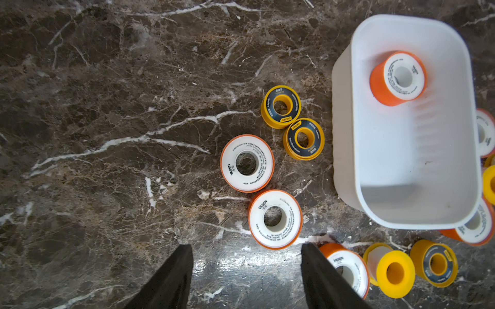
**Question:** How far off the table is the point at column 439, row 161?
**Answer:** 3.3 cm

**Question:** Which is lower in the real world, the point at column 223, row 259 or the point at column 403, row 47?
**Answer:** the point at column 223, row 259

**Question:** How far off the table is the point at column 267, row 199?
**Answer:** 2.2 cm

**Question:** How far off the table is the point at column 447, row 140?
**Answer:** 4.3 cm

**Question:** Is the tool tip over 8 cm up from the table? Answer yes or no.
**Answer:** yes

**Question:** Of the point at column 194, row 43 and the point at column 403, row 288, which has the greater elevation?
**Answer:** the point at column 403, row 288

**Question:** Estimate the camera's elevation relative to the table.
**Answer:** 25.1 cm

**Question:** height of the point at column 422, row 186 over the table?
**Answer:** 1.6 cm

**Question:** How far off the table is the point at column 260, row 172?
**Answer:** 2.2 cm

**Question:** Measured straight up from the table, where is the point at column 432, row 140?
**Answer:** 2.8 cm

